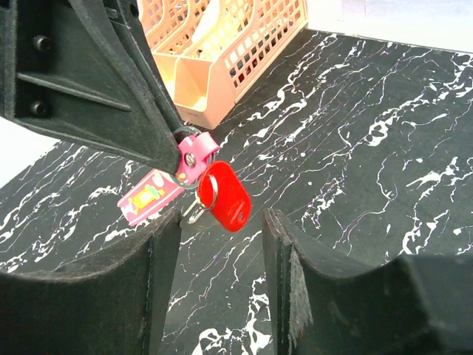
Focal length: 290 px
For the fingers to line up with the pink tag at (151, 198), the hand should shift 4 cm to the left.
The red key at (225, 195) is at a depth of 14 cm.
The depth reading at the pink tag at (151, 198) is 16 cm.
